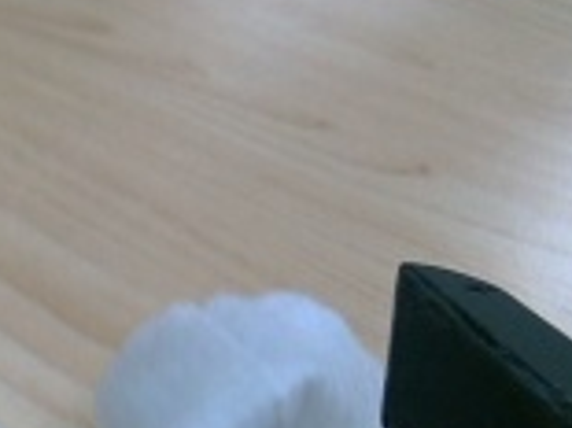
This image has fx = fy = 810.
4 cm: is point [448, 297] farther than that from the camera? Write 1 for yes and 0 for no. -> 1
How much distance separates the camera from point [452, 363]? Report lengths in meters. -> The depth is 0.091 m.
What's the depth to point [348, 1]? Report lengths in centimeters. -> Somewhere near 32.7 cm.
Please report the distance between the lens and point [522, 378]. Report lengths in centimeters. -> 8.0 cm or so.
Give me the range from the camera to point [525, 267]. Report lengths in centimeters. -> It's roughly 22.7 cm from the lens.
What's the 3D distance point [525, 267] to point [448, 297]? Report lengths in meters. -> roughly 0.140 m
